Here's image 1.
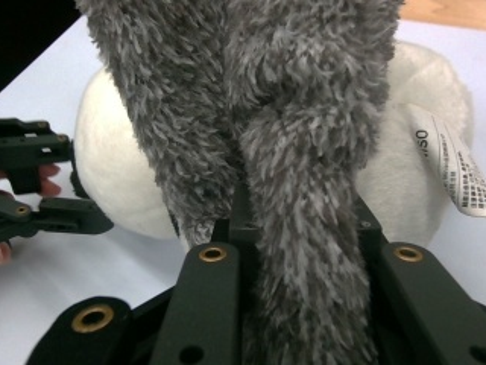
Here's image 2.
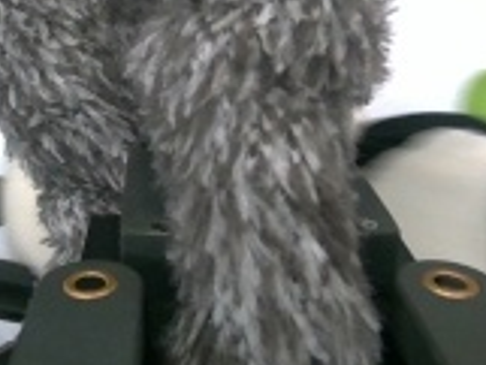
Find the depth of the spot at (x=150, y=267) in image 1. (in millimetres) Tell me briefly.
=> About 254 millimeters from the camera.
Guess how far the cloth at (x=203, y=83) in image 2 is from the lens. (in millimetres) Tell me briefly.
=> Approximately 73 millimeters.
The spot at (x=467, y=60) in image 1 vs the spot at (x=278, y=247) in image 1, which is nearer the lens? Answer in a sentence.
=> It looks like the spot at (x=278, y=247) in image 1 is nearer.
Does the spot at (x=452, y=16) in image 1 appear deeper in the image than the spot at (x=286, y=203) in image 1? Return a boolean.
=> true
